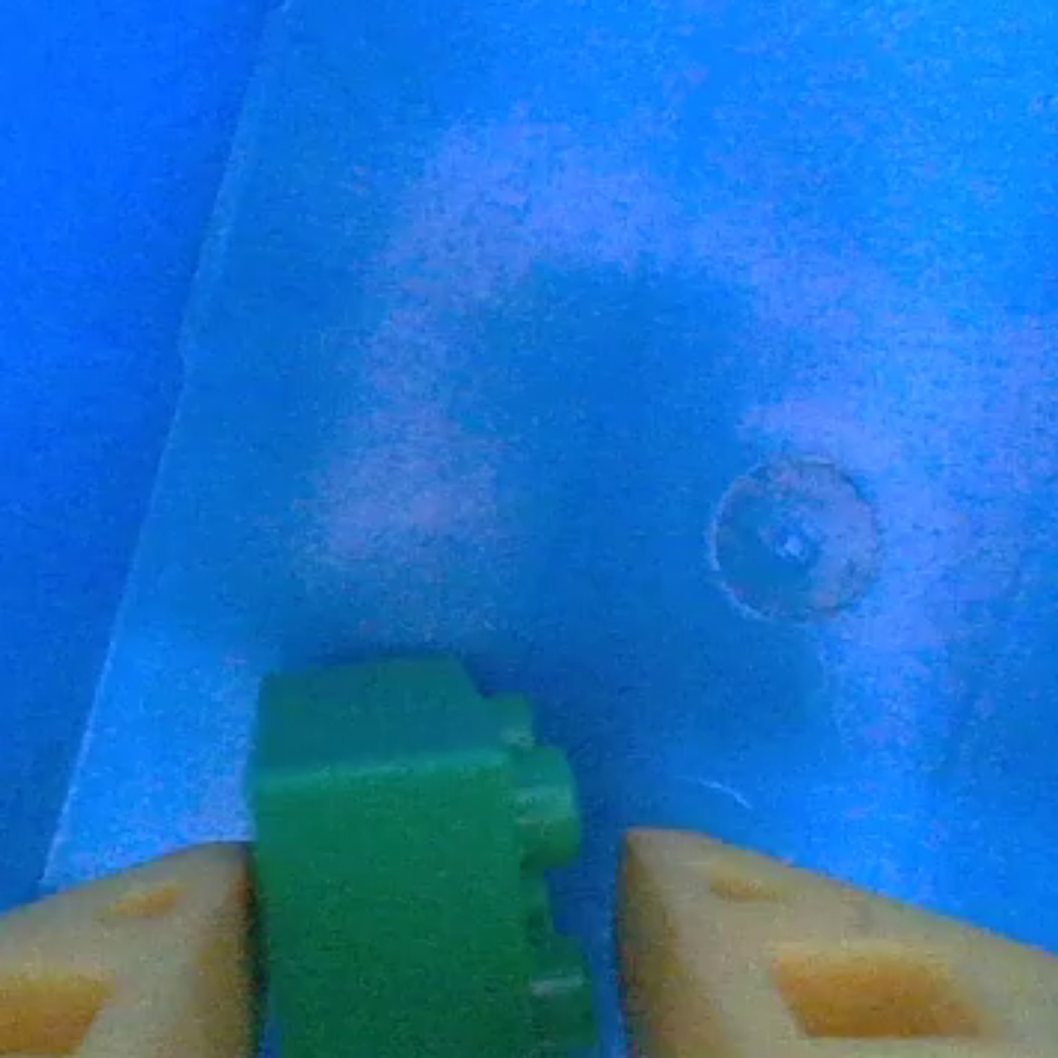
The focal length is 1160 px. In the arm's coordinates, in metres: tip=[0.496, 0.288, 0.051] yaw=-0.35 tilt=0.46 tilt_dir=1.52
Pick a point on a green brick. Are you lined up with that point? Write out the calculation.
Green brick: at (429, 1000)
Spot straight below the gripper: (442, 892)
Error right in the picture ≈ 0.001 m
Error up in the picture ≈ -0.003 m
Picture right, in the arm's axes = (cos(yaw), sin(yaw)) = (cos(-0.35), sin(-0.35)) = (0.939, -0.343)
Picture up, in the arm's axes = (-sin(yaw), cos(yaw)) = (0.343, 0.939)
Move = error right × picture right + error up × picture up = 0.001 × (0.939, -0.343) + (-0.003) × (0.343, 0.939) = (0.000, -0.003) m
New position = tip + move = (0.496, 0.288) + (0.000, -0.003) = (0.496, 0.285) m
Distance to move = √(0.000² + (-0.003)²) = 0.003 m
Lined up (within 0.02 m)? 0.003 < 0.02, so yes
